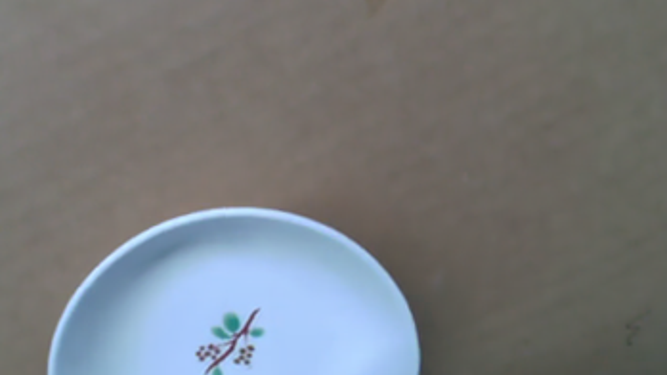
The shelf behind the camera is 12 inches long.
1. Let me check the distance from the brown cardboard sheet @ (123, 50) to the plate @ (232, 345).
0.082 meters
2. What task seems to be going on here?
Not clear from this photo
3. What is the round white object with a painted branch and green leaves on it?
It is a white plate or shallow dish.
4. How far off is the plate @ (232, 345) from whoever took this picture?
0.227 meters
5. Quick one: depth of the point at (490, 226)?
0.252 meters
6. How far does the camera sit from the brown cardboard sheet @ (123, 50)?
0.214 meters
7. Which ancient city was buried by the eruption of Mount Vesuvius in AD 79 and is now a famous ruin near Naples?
The city was Pompeii.
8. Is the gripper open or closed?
The gripper can't be seen in this photo, so there's no way to tell.
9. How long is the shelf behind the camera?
The shelf behind the camera is 12 inches long.
